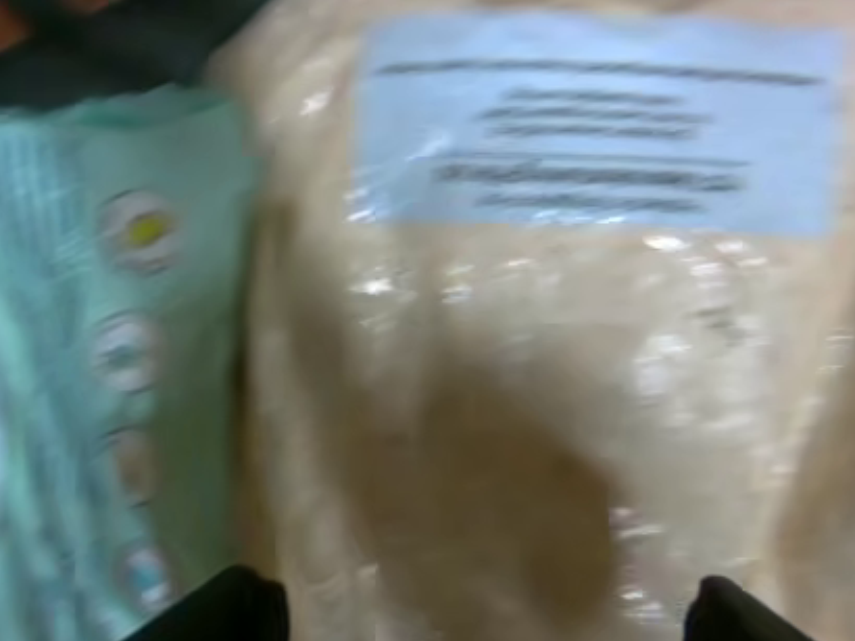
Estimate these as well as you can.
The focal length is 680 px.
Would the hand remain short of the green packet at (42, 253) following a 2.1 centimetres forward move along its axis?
Yes

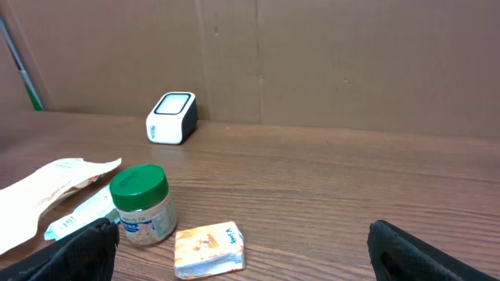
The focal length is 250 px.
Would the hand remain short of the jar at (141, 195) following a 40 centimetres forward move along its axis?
No

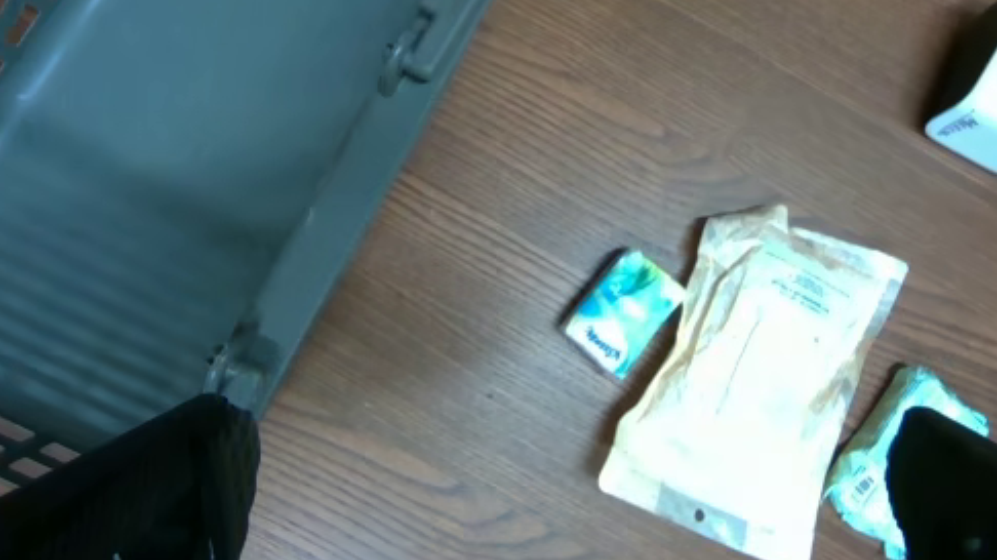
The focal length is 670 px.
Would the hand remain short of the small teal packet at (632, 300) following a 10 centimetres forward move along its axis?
Yes

